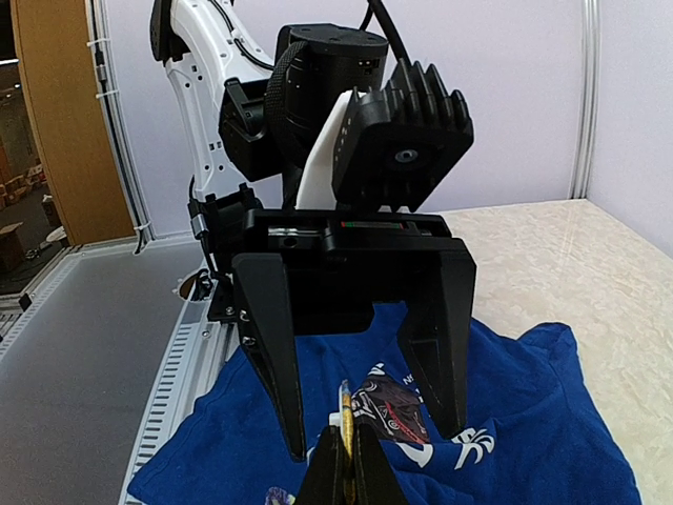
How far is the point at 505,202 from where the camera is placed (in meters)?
0.762

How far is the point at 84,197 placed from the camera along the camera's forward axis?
44.33 inches

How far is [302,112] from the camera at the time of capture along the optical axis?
0.187 m

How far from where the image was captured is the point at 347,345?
1.289 feet

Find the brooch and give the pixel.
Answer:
(343, 405)

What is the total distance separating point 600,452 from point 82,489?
478 millimetres

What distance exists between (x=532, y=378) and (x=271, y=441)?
263 mm

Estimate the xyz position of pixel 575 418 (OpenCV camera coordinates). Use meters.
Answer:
(0.222, 0.155, 0.261)

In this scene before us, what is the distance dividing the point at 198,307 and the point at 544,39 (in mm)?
834

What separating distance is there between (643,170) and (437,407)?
73.5 cm

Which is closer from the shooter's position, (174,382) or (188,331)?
(174,382)

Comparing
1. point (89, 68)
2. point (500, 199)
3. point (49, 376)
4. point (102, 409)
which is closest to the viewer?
point (102, 409)

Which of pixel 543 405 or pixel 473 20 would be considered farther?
pixel 473 20

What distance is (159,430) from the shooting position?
0.302 metres

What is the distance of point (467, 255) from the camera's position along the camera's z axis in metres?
0.159

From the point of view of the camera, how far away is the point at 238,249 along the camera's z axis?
1.562 feet

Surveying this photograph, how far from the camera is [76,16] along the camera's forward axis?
789mm

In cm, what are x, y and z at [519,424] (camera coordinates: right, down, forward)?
(16.6, 15.8, 27.4)
